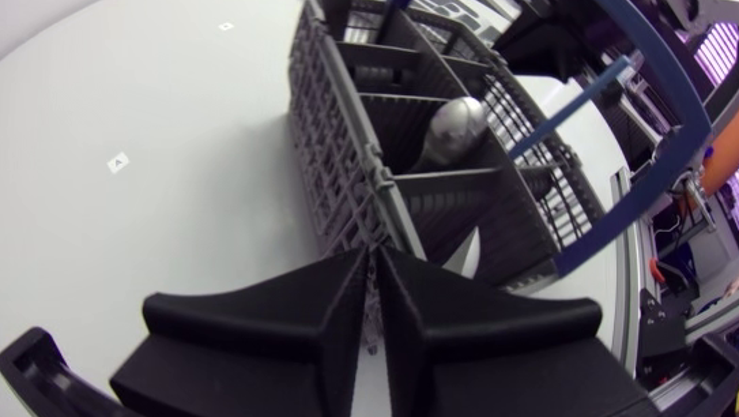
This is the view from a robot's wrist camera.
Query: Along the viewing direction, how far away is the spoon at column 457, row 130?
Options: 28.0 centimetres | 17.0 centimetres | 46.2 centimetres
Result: 17.0 centimetres
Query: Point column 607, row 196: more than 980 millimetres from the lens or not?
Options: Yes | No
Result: No
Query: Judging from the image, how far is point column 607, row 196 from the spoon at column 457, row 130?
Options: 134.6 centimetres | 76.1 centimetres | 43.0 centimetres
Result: 43.0 centimetres
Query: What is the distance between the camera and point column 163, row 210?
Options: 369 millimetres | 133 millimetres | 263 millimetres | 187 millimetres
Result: 187 millimetres
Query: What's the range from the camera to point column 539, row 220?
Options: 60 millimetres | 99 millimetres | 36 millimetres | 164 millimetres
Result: 164 millimetres
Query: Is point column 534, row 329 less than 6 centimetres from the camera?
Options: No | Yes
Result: Yes
